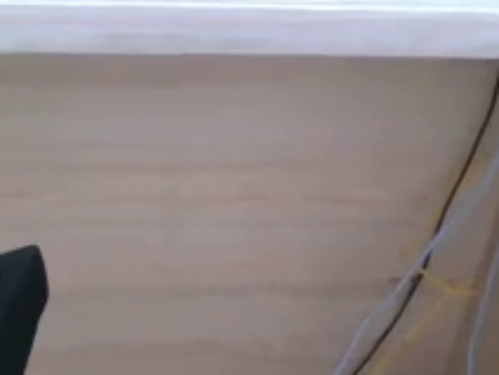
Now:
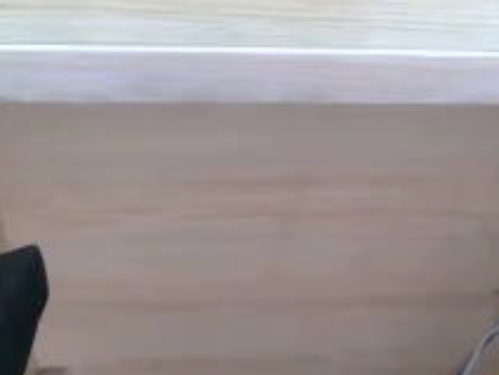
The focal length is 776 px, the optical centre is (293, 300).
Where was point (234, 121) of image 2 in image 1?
[93, 107]
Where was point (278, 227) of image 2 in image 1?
[155, 213]
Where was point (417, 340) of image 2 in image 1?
[315, 328]
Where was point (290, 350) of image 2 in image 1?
[187, 337]
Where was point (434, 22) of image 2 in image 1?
out of view
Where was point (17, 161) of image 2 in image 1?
out of view
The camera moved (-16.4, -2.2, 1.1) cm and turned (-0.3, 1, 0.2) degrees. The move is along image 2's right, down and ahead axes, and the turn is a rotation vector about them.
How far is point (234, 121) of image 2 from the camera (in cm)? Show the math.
Same point in image 1: (93, 107)
Lens distortion: small
Corrected for the turn = (93, 107) rotated by (0.3, -1, -0.2) degrees = (78, 102)
Parallax in x = 78 − 234 = -156 px
Pixels from centre = 78 − 293 = -215 px
Depth = (focal length × move right − pixels from centre × move ahead) / parallax = (776 × (-16.4) − (-215) × 1.1) / (-156) = (-12726.4 − (-236.5)) / (-156) = -12489.9 / (-156) = 80.1 cm
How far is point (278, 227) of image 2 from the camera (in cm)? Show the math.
Same point in image 1: (155, 213)
Lens distortion: small
Corrected for the turn = (155, 213) rotated by (0.3, -1, -0.2) degrees = (141, 209)
Parallax in x = 141 − 278 = -137 px
Pixels from centre = 141 − 293 = -152 px
Depth = (focal length × move right − pixels from centre × move ahead) / parallax = (776 × (-16.4) − (-152) × 1.1) / (-137) = (-12726.4 − (-167.2)) / (-137) = -12559.2 / (-137) = 91.7 cm
